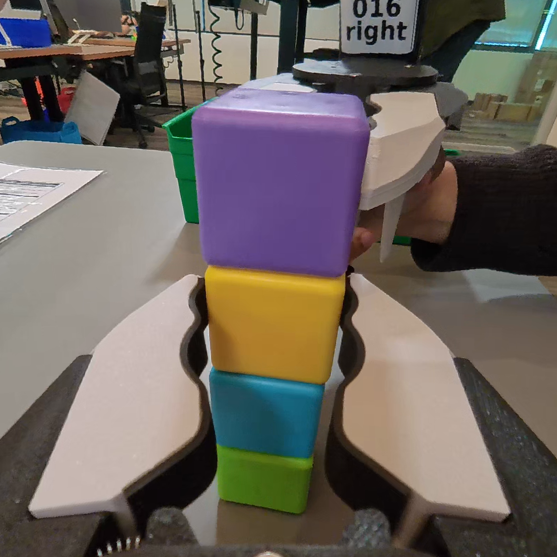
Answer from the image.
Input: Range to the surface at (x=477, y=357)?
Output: Estimated at 27.8cm.
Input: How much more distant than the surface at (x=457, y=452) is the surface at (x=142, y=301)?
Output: 24.7cm, approximately.
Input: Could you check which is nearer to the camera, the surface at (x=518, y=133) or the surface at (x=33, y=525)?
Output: The surface at (x=33, y=525), by the look of it.
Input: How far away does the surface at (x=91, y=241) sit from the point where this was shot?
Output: I'd estimate 40.0cm.
